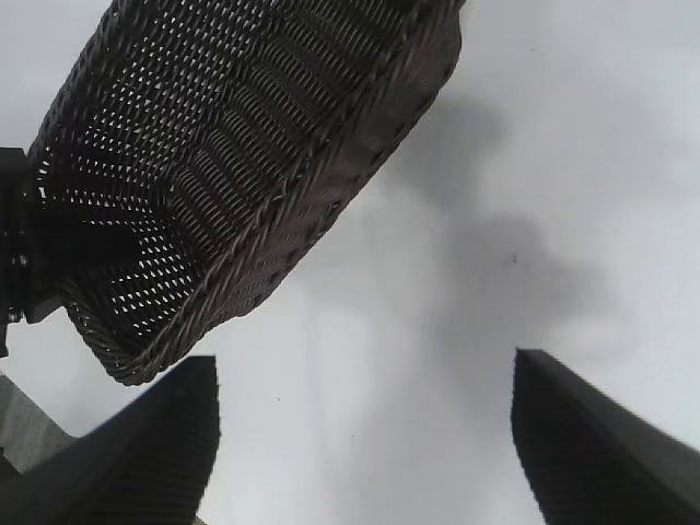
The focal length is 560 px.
The z-distance from the camera to point (615, 222) is twenty-eight centimetres.
Weighing point (231, 97) against point (587, 245) for camera distance, the nearer is point (587, 245).
The estimated depth of point (636, 345) from the camera is twenty-six centimetres.
Of point (548, 335) and point (19, 362), the camera is closer to point (548, 335).
Point (548, 335) and point (19, 362) are forty-eight centimetres apart.
Point (606, 405) lies at roughly nine centimetres from the camera.
